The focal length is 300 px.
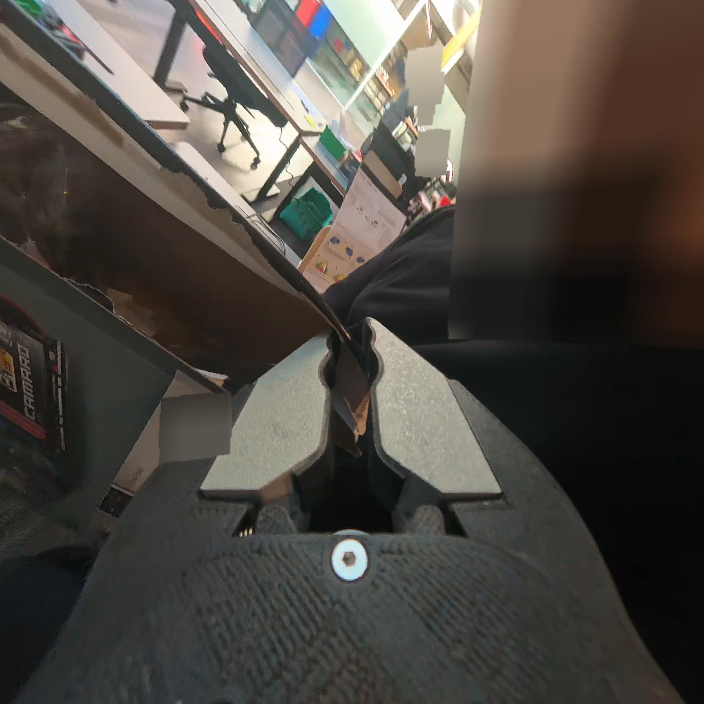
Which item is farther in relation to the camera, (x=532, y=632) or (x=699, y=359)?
(x=699, y=359)

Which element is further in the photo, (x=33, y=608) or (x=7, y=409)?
(x=33, y=608)

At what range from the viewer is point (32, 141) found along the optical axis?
118mm

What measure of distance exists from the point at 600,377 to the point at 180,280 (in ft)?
1.035

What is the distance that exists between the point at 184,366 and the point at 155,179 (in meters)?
0.105

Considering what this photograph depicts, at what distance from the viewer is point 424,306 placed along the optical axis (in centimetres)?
38.8

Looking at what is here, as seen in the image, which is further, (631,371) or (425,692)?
(631,371)

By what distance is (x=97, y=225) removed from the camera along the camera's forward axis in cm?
14.5

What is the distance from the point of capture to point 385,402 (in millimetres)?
87

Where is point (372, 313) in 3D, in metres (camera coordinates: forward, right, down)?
(0.421, 0.030, -0.054)

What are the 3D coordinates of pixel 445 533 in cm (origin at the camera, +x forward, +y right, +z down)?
(6.1, 1.9, 3.7)

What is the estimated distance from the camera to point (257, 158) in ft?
8.927

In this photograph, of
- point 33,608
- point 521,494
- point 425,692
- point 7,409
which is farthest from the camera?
point 33,608

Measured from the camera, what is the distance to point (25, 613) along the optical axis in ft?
1.689

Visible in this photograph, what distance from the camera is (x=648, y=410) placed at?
0.740ft

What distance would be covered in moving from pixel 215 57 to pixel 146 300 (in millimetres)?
2697

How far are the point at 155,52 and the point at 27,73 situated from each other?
3.743 m

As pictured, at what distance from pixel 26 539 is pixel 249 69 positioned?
2.461 meters

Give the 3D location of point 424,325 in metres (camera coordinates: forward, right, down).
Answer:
(0.383, 0.094, -0.034)

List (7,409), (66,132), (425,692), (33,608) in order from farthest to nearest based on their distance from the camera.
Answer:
(33,608) > (7,409) > (66,132) > (425,692)

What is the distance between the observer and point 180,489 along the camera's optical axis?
6.4cm

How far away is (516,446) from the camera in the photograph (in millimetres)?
74

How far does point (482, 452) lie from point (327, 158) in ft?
8.137
